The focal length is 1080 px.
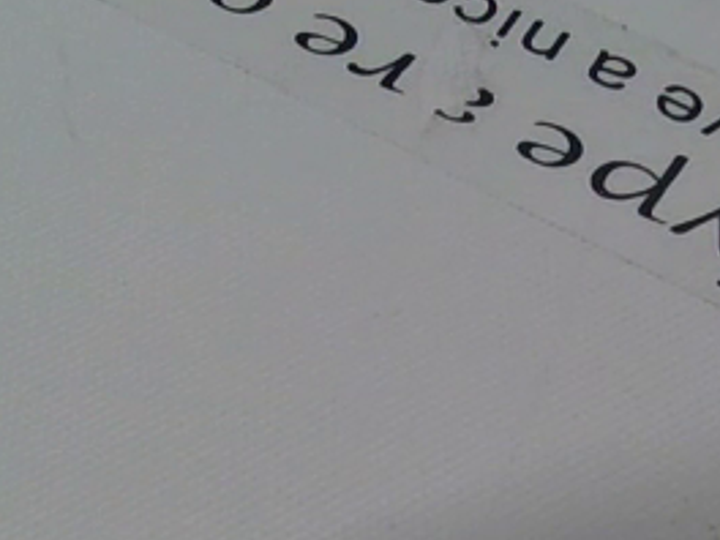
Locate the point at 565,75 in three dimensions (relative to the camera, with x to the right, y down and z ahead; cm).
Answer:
(2.5, -2.3, 13.2)

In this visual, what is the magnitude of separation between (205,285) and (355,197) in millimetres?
20

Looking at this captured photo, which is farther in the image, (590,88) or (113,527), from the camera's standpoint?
(590,88)

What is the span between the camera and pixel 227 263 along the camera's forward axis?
0.118m

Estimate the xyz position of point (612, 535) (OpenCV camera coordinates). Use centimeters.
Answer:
(2.5, 2.6, 10.3)

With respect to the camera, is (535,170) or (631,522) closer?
(631,522)

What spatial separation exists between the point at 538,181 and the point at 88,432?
5.7cm

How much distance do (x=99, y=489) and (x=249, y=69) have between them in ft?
0.176

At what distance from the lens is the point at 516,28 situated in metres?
0.135

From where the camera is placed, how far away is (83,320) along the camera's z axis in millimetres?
115

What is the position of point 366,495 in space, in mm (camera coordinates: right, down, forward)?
(1, 22, 105)

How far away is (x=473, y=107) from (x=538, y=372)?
0.035 m

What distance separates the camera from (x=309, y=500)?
0.105 metres

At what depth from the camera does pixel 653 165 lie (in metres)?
0.125

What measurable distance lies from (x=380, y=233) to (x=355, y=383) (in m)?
0.018

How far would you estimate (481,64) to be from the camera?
5.21 inches

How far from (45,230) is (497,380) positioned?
5.2cm

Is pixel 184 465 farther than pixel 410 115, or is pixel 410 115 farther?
pixel 410 115

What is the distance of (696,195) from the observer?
0.123 metres

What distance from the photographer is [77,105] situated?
129 mm

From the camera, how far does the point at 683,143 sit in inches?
5.00
